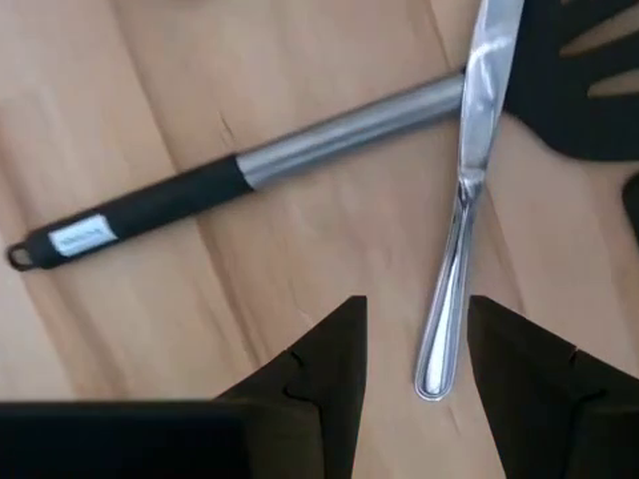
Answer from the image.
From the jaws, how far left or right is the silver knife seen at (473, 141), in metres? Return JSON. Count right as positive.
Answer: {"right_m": 0.031}
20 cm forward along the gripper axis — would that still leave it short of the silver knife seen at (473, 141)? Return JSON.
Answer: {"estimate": false}
